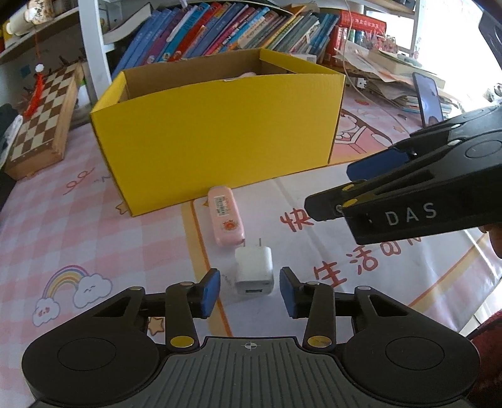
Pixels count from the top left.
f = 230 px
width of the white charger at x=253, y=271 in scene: 2.5 cm.
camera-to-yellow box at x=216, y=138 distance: 19.8 cm.
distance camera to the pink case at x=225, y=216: 19.9 cm.
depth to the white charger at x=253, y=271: 15.8 cm.
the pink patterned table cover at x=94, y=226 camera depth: 21.5 cm.
